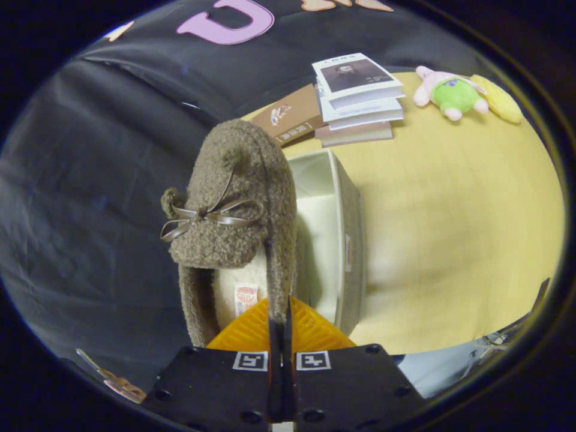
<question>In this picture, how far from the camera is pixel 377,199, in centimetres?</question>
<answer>34 cm</answer>
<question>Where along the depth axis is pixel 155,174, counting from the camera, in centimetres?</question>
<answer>62 cm</answer>
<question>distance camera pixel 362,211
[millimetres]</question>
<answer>352 mm</answer>
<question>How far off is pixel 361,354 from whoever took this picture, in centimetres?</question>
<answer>6 cm</answer>
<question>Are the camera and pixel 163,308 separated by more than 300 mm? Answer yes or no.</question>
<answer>Yes</answer>
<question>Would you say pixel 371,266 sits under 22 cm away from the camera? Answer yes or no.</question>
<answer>No</answer>
